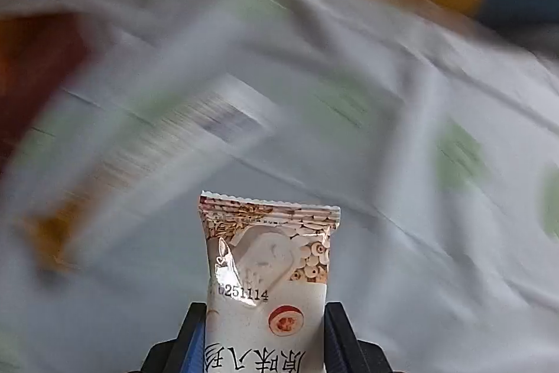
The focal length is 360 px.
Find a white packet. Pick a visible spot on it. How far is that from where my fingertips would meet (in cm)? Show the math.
Where the fingertips would meet: pixel (267, 315), depth ≈ 12.9 cm
White packet: pixel (267, 252), depth ≈ 11.8 cm
Ahead = object depth − fingertip depth = 11.8 − 12.9 = -1.1 cm
Right of the fingertips ≈ 0.0 cm
Down from the fingertips ≈ -2.4 cm
Total distance = √(ahead² + right² + down²) = √((-1.1)² + 0.0² + (-2.4)²) = 2.6 cm
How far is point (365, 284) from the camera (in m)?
0.185
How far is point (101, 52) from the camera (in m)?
0.268
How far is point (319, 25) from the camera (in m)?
0.276
